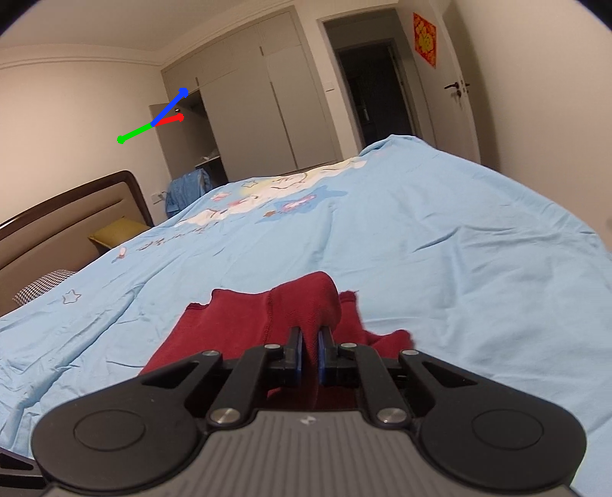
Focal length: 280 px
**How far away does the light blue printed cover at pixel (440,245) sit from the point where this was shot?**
14.3 inches

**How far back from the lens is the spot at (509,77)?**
50.4 inches

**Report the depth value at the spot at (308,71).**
92.8 inches

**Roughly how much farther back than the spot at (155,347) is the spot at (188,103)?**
98.7 inches

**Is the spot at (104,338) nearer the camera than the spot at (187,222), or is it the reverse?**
the spot at (104,338)

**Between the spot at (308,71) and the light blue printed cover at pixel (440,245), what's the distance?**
109.0 inches

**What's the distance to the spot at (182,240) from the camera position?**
37.2 inches

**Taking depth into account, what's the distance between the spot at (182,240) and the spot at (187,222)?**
16.1 inches

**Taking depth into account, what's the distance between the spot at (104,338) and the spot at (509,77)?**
96.5 inches

